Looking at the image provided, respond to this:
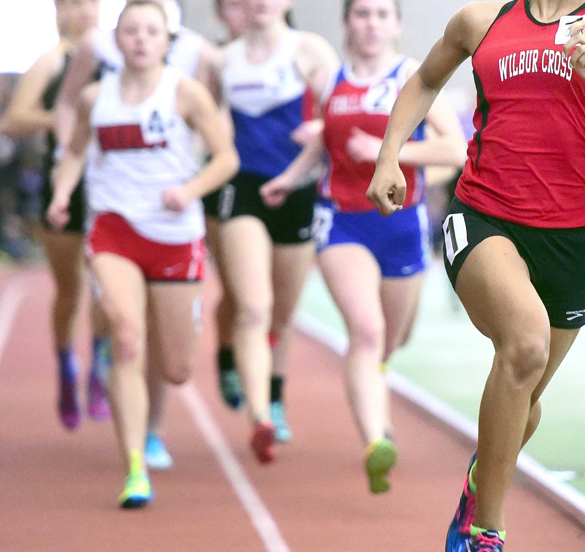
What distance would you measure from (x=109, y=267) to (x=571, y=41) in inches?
201

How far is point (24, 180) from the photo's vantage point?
40364 mm

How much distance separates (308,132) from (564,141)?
5.62 meters

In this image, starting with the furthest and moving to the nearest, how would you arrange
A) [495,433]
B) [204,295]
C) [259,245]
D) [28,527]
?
[204,295]
[259,245]
[28,527]
[495,433]

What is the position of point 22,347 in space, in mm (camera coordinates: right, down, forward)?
(-2360, 623, 25062)

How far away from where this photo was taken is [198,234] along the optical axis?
13116mm

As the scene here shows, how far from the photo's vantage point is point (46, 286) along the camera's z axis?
115 feet

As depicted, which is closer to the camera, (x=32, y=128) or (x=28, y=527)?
(x=28, y=527)

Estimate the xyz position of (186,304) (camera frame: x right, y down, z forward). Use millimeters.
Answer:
(-480, 127, 12940)

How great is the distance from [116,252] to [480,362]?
9.73 metres

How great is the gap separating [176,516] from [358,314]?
1.20 m

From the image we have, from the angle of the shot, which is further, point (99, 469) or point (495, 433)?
point (99, 469)

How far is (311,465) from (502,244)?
258 inches

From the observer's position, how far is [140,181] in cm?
1284

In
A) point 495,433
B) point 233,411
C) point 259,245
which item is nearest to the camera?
point 495,433

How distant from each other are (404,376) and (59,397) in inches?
189

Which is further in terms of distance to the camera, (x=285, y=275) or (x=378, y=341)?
(x=285, y=275)

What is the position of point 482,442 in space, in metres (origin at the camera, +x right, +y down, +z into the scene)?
(0.56, 0.49, 8.47)

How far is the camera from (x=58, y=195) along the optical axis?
1334 cm

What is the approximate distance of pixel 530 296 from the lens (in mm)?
8234

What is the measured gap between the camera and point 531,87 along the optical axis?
27.2 ft

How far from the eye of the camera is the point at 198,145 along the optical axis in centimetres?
1354

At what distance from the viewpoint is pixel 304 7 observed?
162ft
